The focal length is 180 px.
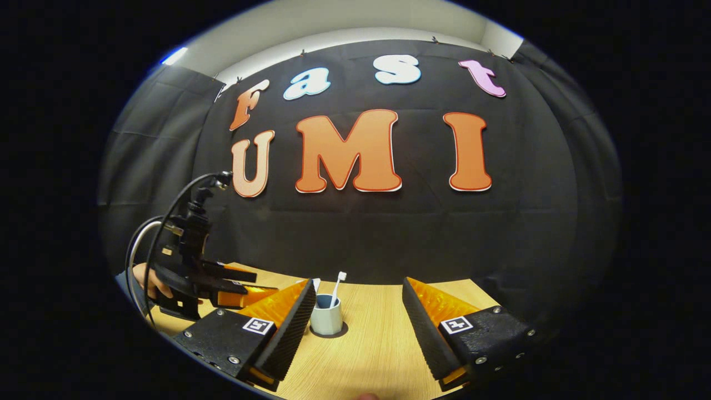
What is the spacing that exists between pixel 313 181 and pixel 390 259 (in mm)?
382

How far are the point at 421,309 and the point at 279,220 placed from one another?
0.624 m

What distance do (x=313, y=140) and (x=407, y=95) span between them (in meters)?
0.372

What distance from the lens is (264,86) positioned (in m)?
0.632

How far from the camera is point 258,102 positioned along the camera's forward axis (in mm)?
636

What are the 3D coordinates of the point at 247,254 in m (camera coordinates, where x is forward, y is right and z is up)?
(0.666, -0.500, -0.254)

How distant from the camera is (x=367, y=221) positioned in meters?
0.538

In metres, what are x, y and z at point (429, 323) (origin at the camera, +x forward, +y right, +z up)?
(0.072, 0.040, -0.074)

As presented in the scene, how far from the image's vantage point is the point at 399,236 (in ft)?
1.703

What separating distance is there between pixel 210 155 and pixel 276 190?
22.12 inches

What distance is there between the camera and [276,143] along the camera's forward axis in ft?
1.980

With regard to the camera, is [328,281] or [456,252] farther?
[328,281]

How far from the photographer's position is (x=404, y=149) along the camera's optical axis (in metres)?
0.490

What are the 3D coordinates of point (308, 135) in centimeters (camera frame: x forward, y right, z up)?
(56.3, -17.2, 27.9)

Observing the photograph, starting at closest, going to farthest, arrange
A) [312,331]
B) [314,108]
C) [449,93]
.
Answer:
[312,331], [449,93], [314,108]

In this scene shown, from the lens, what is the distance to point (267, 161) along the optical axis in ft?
2.030

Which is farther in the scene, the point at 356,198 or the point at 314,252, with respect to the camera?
the point at 314,252

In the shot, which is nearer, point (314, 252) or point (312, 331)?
point (312, 331)

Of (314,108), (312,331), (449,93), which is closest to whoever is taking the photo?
(312,331)

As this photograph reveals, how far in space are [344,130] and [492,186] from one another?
20.46 inches

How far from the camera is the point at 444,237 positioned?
48.7 cm

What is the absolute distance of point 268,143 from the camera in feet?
2.018

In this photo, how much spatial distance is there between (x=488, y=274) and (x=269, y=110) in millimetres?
1154
